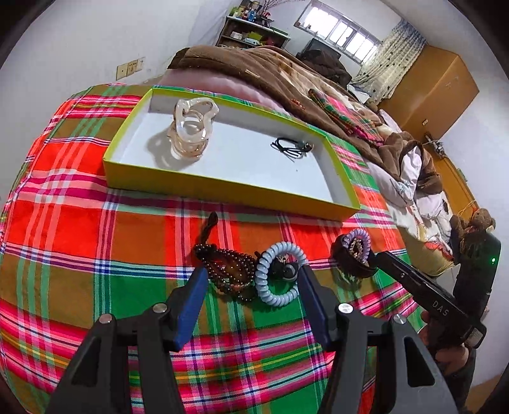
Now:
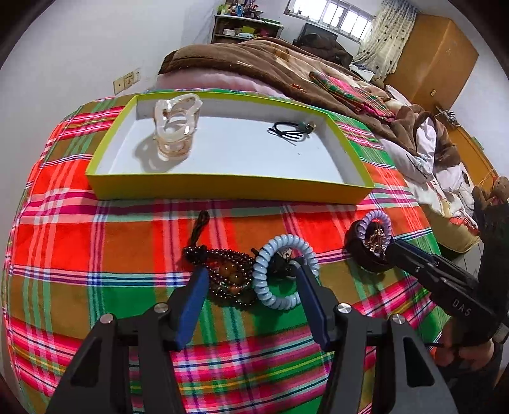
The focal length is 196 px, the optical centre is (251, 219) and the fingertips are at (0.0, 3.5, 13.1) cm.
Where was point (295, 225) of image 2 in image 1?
[291, 234]
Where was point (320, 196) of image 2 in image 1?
[313, 211]
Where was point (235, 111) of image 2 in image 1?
[243, 121]
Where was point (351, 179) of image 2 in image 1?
[339, 199]
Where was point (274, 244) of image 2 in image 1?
[275, 249]
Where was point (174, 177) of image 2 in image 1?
[188, 177]
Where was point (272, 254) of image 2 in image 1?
[274, 257]
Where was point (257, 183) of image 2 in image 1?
[261, 193]
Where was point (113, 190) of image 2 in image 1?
[126, 180]
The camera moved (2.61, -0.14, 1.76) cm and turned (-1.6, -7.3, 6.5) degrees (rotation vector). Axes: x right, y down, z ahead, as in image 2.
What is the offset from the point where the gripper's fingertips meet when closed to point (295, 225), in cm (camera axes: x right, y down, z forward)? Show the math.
In image 1: (291, 234)
Lens distortion: small
With the camera's turn undone = (291, 234) rotated by (1.6, 7.3, -6.5) degrees = (319, 223)
Shift in x = 319 - 295 = 24 px
Pixels from centre = 319 - 251 = 68 px
Depth = (focal length * move right - pixels from centre * move ahead) / shift = (196 * 2.61 - 68 * 1.76) / 24 = (511.56 - 119.68) / 24 = 391.88 / 24 = 16.3 cm
Right of the camera = (x - centre x) * depth / focal length = (295 - 251) * 16.3 / 196 = 3.7 cm
Down from the camera = (y - centre y) * depth / focal length = (225 - 219) * 16.3 / 196 = 0.5 cm
Offset = (right, down, depth) - fingertips = (3.7, 0.5, 16.3) - (0.0, 3.5, 13.1) = (3.7, -3.0, 3.2) cm
If I closed now, would that point be between the fingertips? no
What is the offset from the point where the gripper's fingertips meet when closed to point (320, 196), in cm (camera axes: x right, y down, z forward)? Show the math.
In image 1: (313, 211)
Lens distortion: small
With the camera's turn undone = (313, 211) rotated by (1.6, 7.3, -6.5) degrees = (340, 196)
Shift in x = 340 - 320 = 20 px
Pixels from centre = 340 - 251 = 89 px
Depth = (focal length * move right - pixels from centre * move ahead) / shift = (196 * 2.61 - 89 * 1.76) / 20 = (511.56 - 156.64) / 20 = 354.92 / 20 = 17.7 cm
Right of the camera: about 6.6 cm
Down from the camera: about -2.2 cm
Offset = (right, down, depth) - fingertips = (6.6, -2.2, 17.7) - (0.0, 3.5, 13.1) = (6.6, -5.7, 4.6) cm
If I closed now, would that point be between the fingertips? no
